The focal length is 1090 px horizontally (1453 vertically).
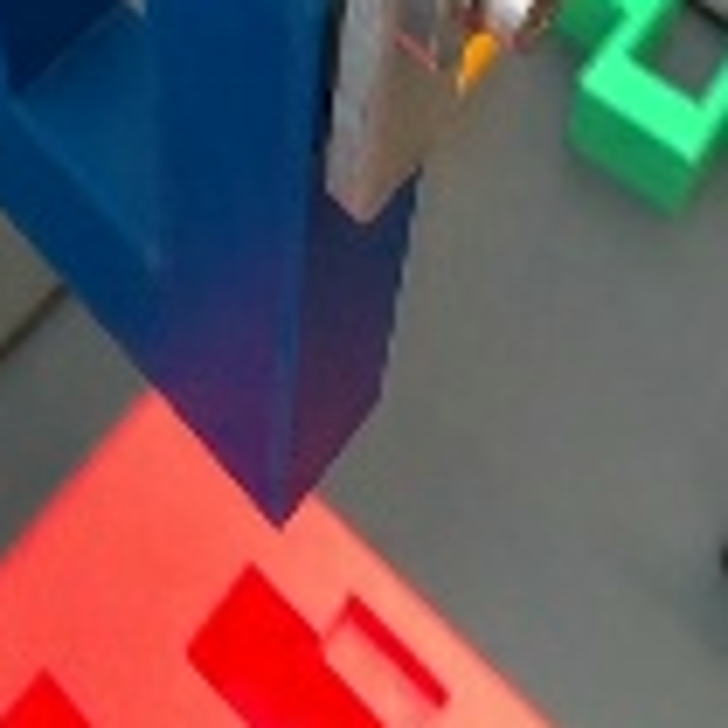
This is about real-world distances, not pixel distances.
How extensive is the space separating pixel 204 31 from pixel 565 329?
1.263 ft

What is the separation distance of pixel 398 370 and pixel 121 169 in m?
0.296

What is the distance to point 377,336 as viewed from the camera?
0.200 m

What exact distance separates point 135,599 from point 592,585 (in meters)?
0.186

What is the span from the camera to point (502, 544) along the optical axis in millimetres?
455

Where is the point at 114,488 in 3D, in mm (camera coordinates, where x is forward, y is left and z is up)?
(384, 90, -34)

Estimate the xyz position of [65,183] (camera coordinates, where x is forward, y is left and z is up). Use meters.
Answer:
(0.202, 0.057, 0.026)

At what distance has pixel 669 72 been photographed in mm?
598

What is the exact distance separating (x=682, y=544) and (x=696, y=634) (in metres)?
0.030

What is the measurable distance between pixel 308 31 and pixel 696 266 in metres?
0.437

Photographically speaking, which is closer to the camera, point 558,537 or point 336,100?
point 336,100

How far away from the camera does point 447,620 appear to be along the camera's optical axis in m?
0.437

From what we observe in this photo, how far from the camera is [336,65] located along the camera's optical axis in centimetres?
13.4

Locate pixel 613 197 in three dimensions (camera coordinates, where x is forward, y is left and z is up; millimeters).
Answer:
(551, -120, 62)

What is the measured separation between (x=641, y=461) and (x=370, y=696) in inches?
6.54

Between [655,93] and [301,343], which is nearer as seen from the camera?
[301,343]

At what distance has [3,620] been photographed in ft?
1.170

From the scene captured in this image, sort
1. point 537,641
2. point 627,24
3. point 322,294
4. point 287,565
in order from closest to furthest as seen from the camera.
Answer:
1. point 322,294
2. point 287,565
3. point 537,641
4. point 627,24

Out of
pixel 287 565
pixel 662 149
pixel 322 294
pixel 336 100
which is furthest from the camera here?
pixel 662 149

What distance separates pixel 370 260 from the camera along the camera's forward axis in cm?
17.9

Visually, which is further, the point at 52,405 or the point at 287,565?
the point at 52,405

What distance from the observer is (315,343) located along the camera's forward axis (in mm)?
176

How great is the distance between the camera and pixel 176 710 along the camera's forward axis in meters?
0.351
